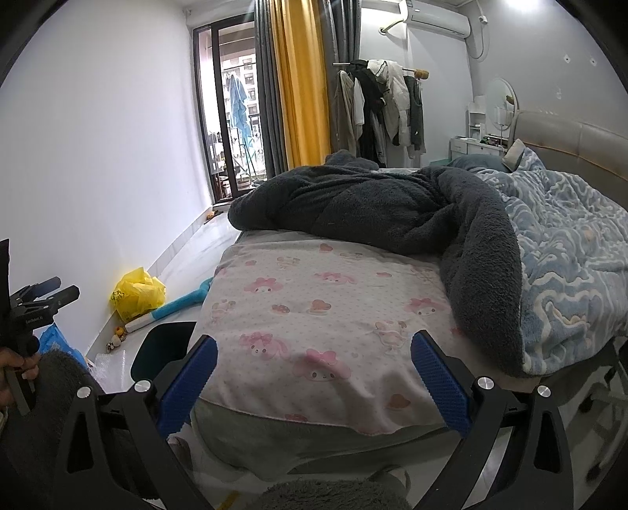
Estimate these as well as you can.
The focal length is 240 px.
Prompt: Please report the distance between the lens and the surface at 417,80.
Response: about 153.9 centimetres

Prompt: Estimate the true distance between the surface at 520,277 and the surface at 424,224.
Response: about 27.8 centimetres

Prompt: For the log: distance between the surface at 417,80 and the surface at 452,381?
Response: about 239.7 centimetres

Prompt: Is the surface at 400,73 out past 90 centimetres from the camera? Reply YES or NO.
Response: YES

Prompt: Quick one: the surface at 452,381 nearer the lens than the surface at 505,299? Reply YES or NO.
Response: YES

